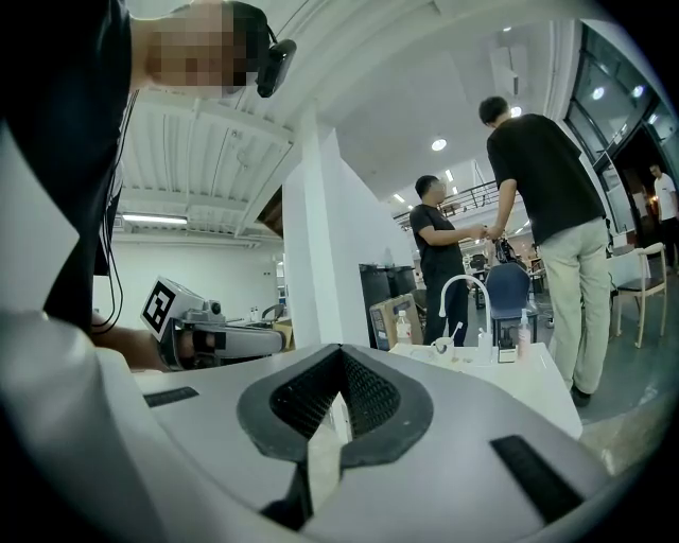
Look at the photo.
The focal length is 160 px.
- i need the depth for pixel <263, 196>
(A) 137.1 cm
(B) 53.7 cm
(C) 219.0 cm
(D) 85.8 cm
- (C)
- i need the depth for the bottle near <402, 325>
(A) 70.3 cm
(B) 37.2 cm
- (A)
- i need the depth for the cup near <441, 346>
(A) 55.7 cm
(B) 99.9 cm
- (A)
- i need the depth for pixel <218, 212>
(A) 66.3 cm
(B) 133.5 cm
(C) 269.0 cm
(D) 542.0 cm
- (C)
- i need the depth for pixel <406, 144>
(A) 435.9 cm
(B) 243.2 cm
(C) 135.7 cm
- (A)
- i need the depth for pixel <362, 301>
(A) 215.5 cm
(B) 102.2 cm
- (B)
